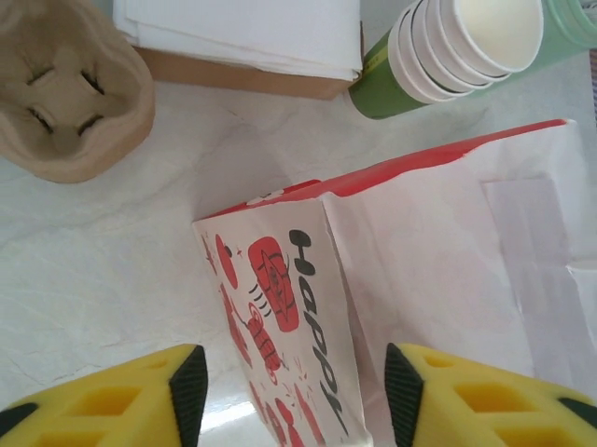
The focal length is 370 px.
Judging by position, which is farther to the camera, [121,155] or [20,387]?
[20,387]

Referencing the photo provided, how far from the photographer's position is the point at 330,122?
0.398 metres

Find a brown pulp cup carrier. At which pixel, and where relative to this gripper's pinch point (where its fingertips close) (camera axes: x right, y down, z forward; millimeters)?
[70, 93], offset (-162, -130, 170)

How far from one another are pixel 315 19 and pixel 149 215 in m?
0.230

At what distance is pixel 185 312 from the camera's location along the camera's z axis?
33.5 cm

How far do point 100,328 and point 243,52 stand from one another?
261 mm

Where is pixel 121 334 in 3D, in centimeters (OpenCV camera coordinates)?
(-14.8, 9.5, 31.4)

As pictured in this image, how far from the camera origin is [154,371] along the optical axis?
0.244ft

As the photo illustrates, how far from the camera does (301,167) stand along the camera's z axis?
38.3 cm

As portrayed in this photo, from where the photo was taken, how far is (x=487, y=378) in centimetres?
7.0

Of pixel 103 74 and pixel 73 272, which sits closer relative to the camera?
pixel 103 74

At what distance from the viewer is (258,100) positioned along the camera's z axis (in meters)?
0.368

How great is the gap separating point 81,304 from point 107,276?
3.0 centimetres

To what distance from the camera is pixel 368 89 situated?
0.358 m

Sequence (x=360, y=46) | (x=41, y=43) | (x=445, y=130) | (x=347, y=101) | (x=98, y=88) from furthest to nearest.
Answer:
1. (x=445, y=130)
2. (x=347, y=101)
3. (x=360, y=46)
4. (x=98, y=88)
5. (x=41, y=43)

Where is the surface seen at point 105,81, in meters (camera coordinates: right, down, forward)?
(-0.136, -0.104, 0.263)

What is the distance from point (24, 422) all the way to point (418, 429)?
0.226ft

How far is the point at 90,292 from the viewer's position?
1.004ft
